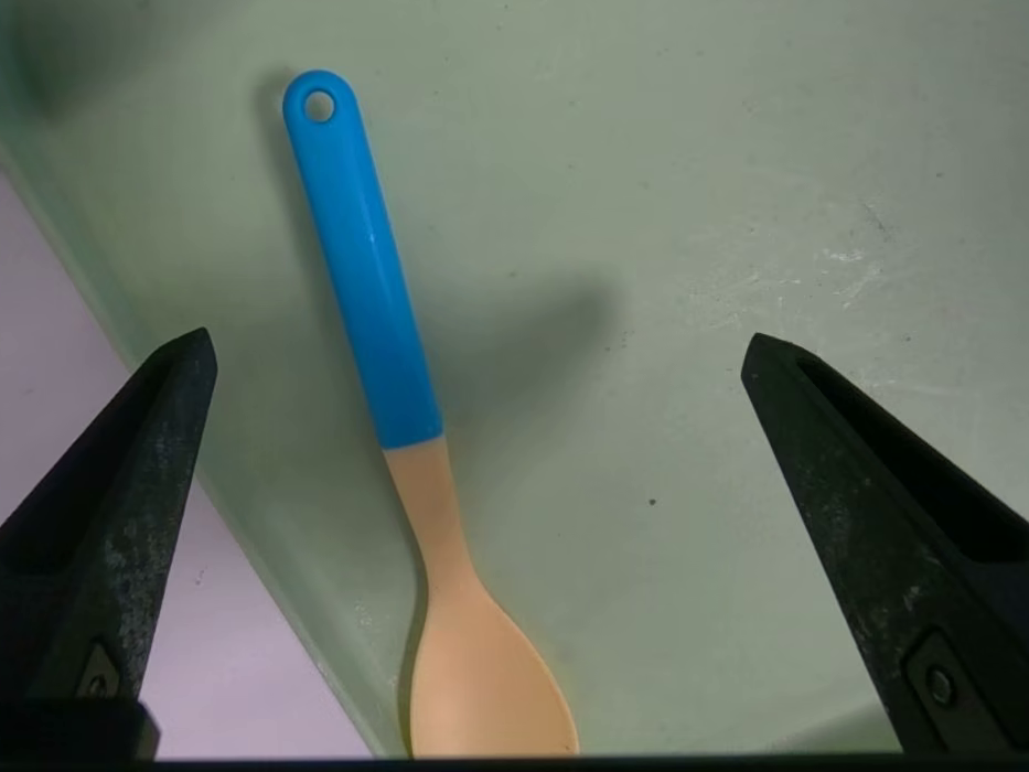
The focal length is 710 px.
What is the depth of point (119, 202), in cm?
15.5
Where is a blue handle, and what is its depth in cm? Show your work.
Pixel: (333, 163)
Opposite edges: (310, 72), (413, 443)
Span in pixels = sqrt((413 - 310)^2 + (443 - 72)^2) = 385 px
Real span ≈ 7.6 cm
Depth = focal length * real span / span in pixels = 710 * 7.6 / 385 = 14.0 cm
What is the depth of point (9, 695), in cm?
6.2
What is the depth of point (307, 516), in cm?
17.1
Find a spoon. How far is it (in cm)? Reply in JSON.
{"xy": [485, 696], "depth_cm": 17.6}
